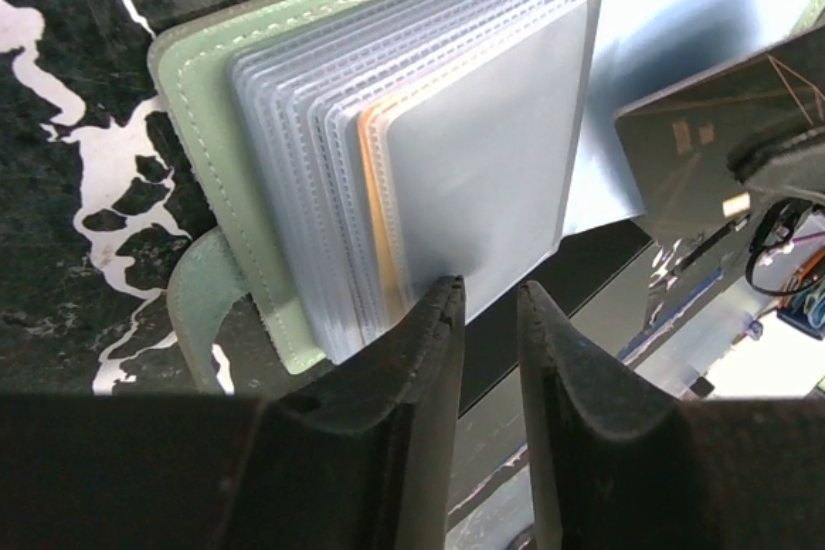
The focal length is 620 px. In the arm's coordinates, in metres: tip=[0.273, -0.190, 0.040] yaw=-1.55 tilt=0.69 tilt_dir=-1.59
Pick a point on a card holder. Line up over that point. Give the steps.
Card holder: at (211, 82)
Where the gripper would land: (471, 272)
Error right in the picture: about -0.035 m
Error up in the picture: about 0.066 m
Picture right, in the arm's axes = (cos(yaw), sin(yaw)) = (cos(-1.55), sin(-1.55)) = (0.021, -1.000)
Picture up, in the arm's axes = (-sin(yaw), cos(yaw)) = (1.000, 0.021)
Move = error right * picture right + error up * picture up = -0.035 * (0.021, -1.000) + 0.066 * (1.000, 0.021) = (0.065, 0.036) m
Goal = tip + move = (0.273, -0.190) + (0.065, 0.036) = (0.338, -0.154) m
Length of the move = sqrt(0.065^2 + 0.036^2) = 0.074 m
Lined up already (within 0.02 m)? 0.074 >= 0.02, so no
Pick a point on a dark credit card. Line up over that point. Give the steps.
Dark credit card: at (715, 132)
Where the gripper would land: (471, 272)
Error right in the picture: about 0.071 m
Error up in the picture: about 0.015 m
Picture right, in the arm's axes = (cos(yaw), sin(yaw)) = (cos(-1.55), sin(-1.55)) = (0.021, -1.000)
Picture up, in the arm's axes = (-sin(yaw), cos(yaw)) = (1.000, 0.021)
Move = error right * picture right + error up * picture up = 0.071 * (0.021, -1.000) + 0.015 * (1.000, 0.021) = (0.016, -0.071) m
Goal = tip + move = (0.273, -0.190) + (0.016, -0.071) = (0.289, -0.261) m
Length of the move = sqrt(0.016^2 + (-0.071)^2) = 0.073 m
Lined up already (within 0.02 m)? 0.073 >= 0.02, so no
